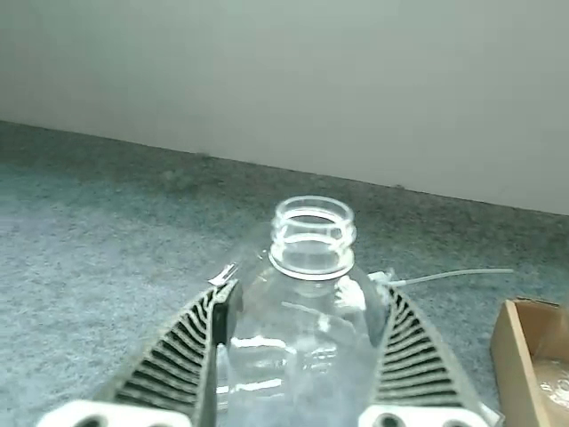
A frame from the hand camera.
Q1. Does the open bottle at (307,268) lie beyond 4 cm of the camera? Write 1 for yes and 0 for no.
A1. 1

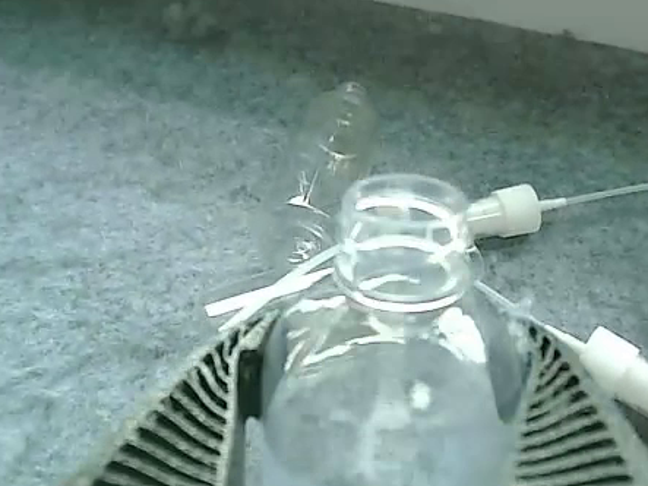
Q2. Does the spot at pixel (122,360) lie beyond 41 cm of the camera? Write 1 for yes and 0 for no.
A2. 0

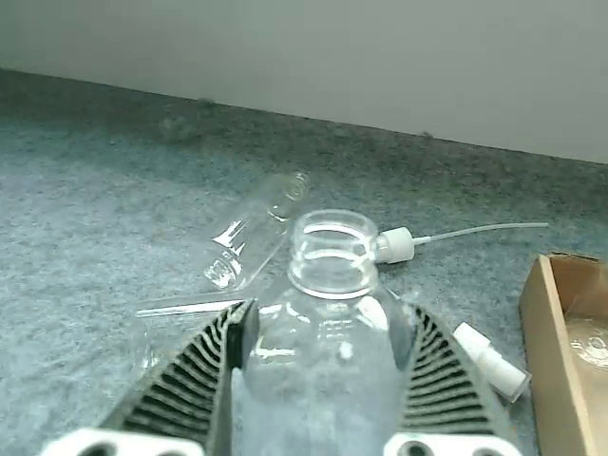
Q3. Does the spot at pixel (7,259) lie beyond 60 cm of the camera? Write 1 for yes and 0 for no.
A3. 0

